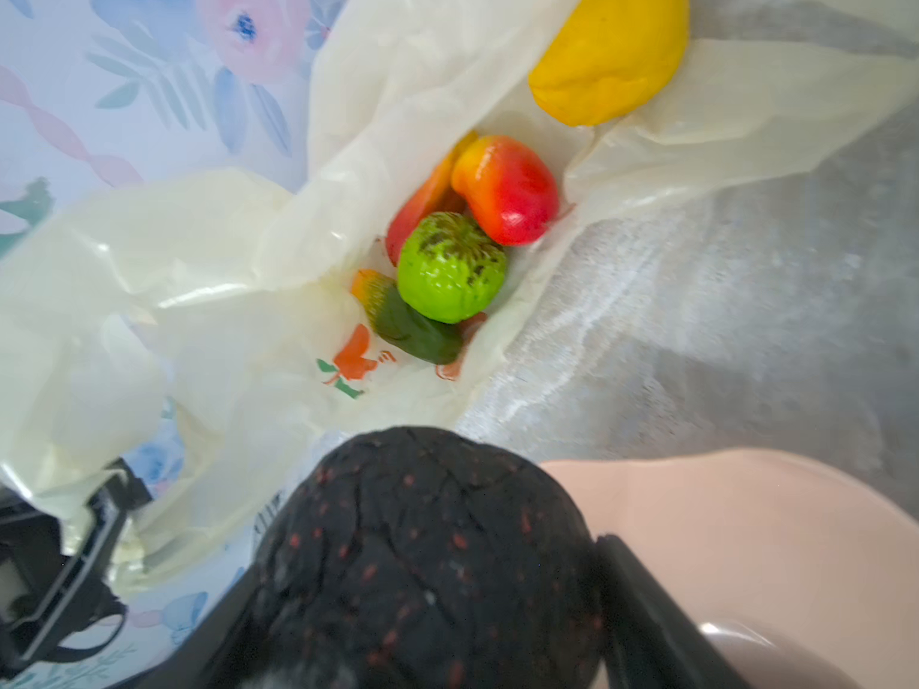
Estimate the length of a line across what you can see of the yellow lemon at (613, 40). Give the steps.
Physical span ~ 5.3 cm
Endpoints: (572, 12), (671, 80)
Apparent span = sqrt((671 - 572)**2 + (80 - 12)**2) = 120 px
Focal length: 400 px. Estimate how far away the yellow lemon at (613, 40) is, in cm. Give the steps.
Depth = focal length * physical span / apparent span = 400 * 5.3 / 120 = 17.7 cm
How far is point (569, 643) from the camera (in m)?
0.063
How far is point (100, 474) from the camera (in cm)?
15.8
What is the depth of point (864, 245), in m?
0.156
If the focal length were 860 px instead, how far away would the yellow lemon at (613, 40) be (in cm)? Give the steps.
Depth = focal length * physical span / apparent span = 860 * 5.3 / 120 = 38.0 cm
